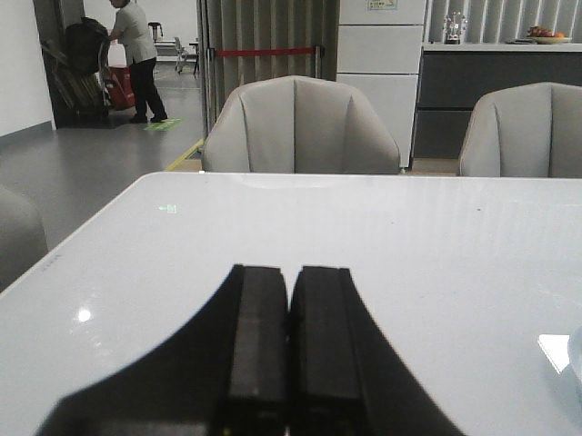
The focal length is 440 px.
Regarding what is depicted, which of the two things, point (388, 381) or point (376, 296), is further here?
point (376, 296)

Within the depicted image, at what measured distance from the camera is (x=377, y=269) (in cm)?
55.1

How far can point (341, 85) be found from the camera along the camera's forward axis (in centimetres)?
119.6

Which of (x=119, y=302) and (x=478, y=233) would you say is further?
(x=478, y=233)

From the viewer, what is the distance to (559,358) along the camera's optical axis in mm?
400

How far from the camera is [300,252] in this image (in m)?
0.59

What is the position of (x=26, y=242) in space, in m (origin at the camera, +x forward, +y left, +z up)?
(0.732, 0.431, -0.072)

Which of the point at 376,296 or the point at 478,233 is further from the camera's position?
the point at 478,233

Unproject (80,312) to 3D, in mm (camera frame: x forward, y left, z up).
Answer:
(472, 222, -120)

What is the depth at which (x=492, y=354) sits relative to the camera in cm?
40.6

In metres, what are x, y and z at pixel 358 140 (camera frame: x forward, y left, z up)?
(1.128, -0.169, 0.146)

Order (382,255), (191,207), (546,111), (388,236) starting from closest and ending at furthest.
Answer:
(382,255)
(388,236)
(191,207)
(546,111)

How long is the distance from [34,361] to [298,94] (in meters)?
0.93

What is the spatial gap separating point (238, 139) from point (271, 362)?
41.95 inches

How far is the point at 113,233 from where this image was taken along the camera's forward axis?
656mm

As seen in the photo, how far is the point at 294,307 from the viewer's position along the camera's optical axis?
0.10 m

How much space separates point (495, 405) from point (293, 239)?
13.34 inches

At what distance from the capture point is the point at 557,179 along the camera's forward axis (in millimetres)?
878

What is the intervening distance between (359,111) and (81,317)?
0.86 metres

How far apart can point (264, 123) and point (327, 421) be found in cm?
111.7

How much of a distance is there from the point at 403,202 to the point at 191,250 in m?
0.37

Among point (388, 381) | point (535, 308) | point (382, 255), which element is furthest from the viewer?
point (382, 255)

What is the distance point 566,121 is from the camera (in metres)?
1.06
